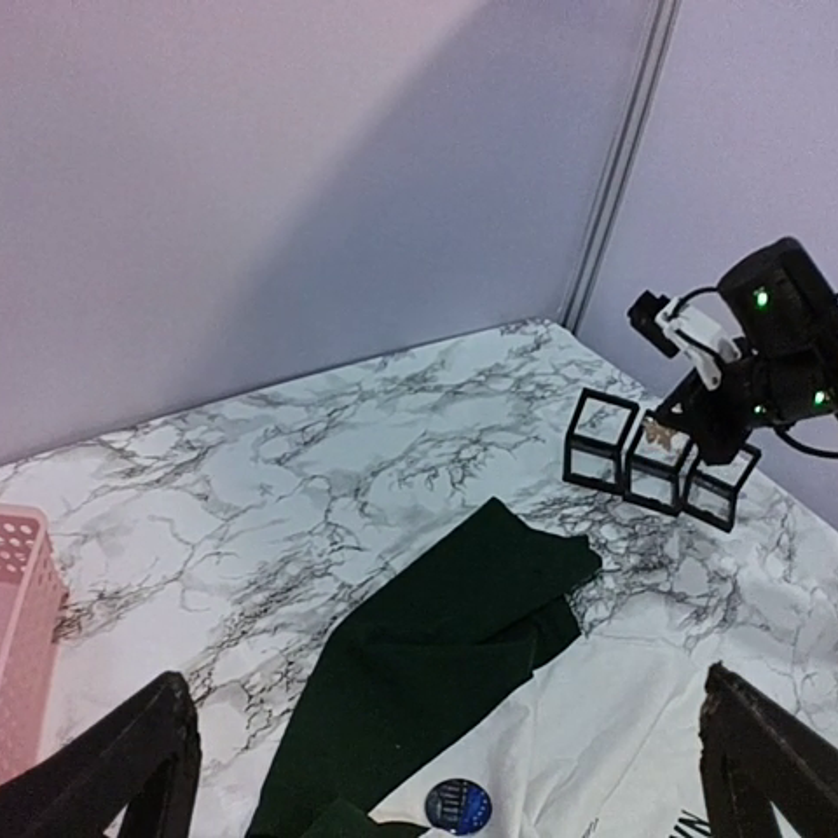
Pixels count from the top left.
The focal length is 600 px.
When the garment near [461, 627] is moved to the round blue badge, is the motion up or down in the image?
down
Does a leftward translation of the gripper move it toward the garment near [461, 627]?
no
